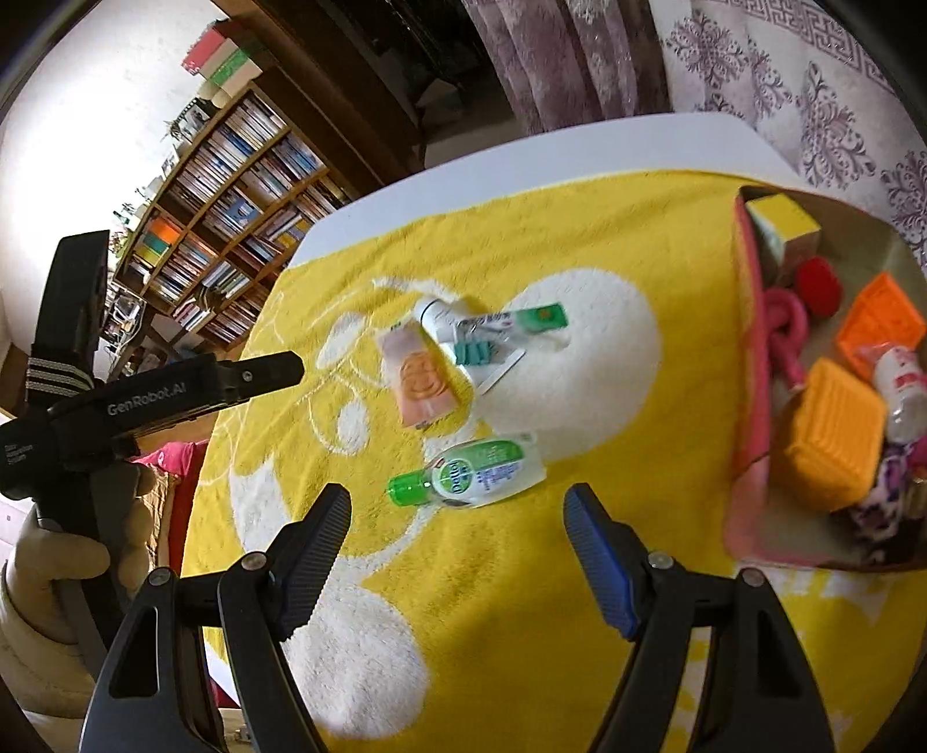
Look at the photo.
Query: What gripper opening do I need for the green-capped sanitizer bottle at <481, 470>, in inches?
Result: 1.6 in
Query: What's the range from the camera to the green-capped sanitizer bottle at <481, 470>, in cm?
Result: 20.5 cm
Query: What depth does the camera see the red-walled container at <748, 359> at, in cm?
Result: 15.2 cm
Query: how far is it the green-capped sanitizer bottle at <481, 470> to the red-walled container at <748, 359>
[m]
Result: 0.173 m
